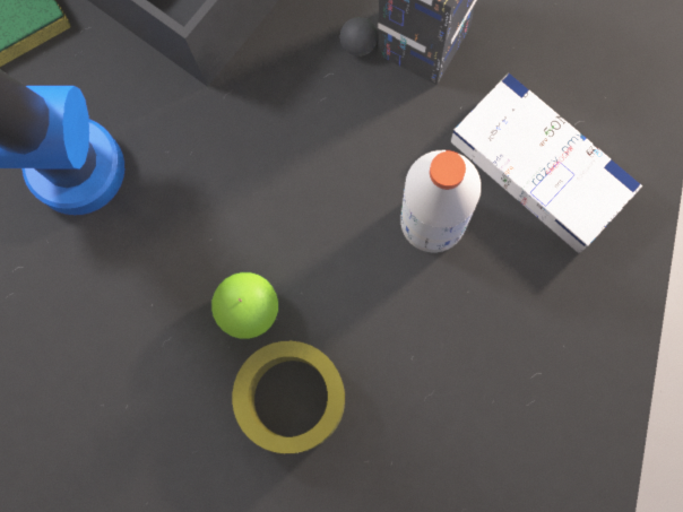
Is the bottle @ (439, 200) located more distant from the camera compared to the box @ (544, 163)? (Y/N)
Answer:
N
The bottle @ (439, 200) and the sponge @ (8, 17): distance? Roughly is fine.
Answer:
51 cm
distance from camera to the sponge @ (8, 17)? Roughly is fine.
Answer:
97 cm
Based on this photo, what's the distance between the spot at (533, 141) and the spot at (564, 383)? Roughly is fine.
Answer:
24 cm
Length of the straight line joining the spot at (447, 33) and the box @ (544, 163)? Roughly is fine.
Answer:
17 cm
